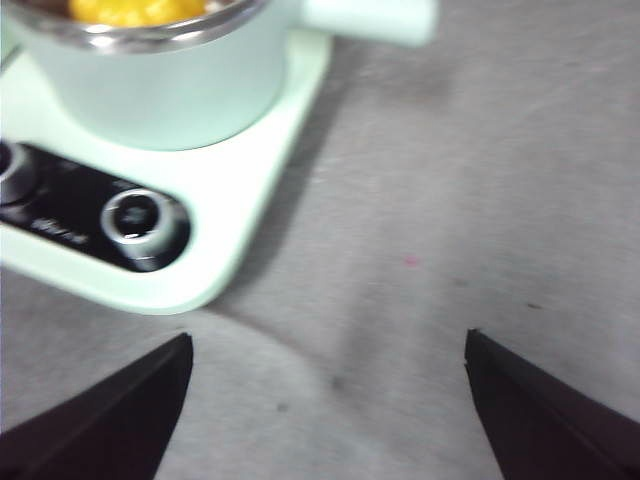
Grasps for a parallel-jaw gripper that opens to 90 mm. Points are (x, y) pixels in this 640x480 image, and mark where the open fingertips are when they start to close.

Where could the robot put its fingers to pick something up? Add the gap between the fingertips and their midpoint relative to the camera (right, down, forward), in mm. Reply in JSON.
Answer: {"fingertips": [[135, 274], [150, 188]], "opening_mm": 52, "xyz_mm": [-101, -5, 248]}

